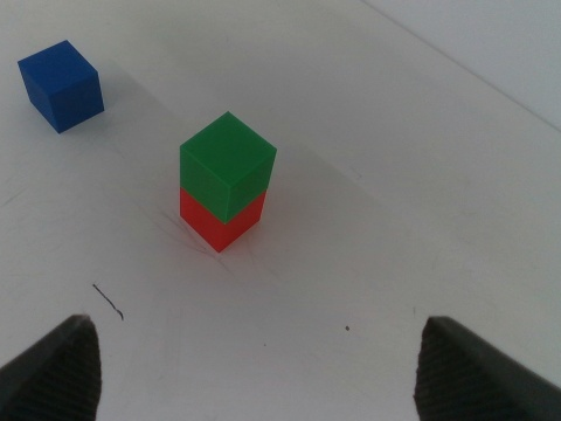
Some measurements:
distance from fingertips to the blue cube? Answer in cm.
about 40.3 centimeters
